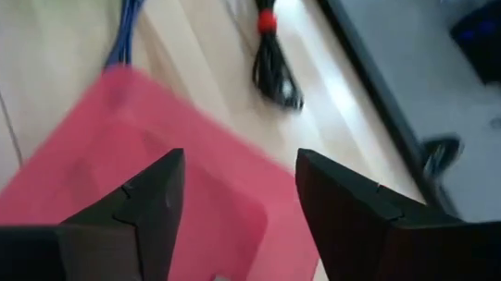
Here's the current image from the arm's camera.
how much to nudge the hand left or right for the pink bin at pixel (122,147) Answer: left by 8.9 cm
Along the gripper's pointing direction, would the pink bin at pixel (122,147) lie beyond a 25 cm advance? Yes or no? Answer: no
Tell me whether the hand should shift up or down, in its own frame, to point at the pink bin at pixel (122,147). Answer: down
